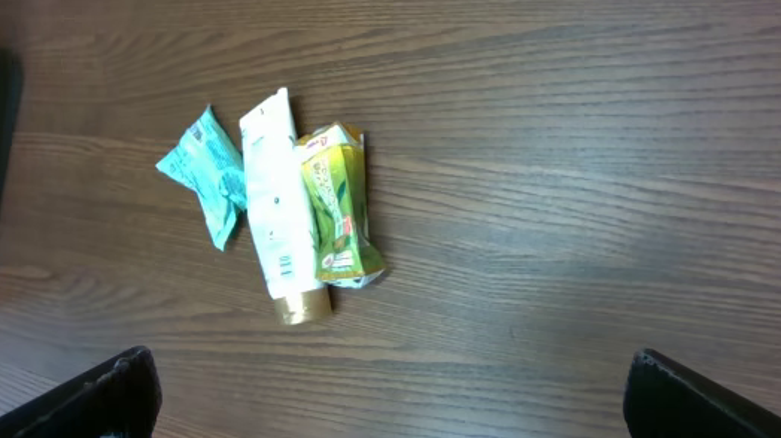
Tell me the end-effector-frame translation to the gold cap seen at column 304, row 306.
left: 7.3 cm, down: 18.2 cm, forward: 26.1 cm
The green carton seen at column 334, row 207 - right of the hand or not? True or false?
false
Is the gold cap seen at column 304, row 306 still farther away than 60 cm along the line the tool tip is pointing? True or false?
false
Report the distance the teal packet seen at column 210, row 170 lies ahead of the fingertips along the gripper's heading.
about 36.5 cm
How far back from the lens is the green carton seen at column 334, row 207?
about 40.3 cm
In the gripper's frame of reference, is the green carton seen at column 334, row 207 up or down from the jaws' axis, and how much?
down: 10.4 cm
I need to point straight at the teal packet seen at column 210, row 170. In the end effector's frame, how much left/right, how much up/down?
left: 17.6 cm, down: 10.0 cm
